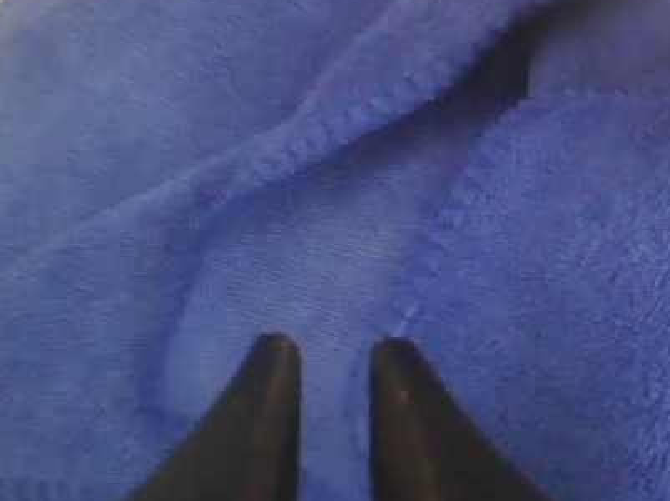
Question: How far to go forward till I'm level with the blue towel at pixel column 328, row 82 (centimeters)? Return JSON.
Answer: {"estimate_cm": 7.7}

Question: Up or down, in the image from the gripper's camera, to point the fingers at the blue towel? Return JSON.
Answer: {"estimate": "up"}

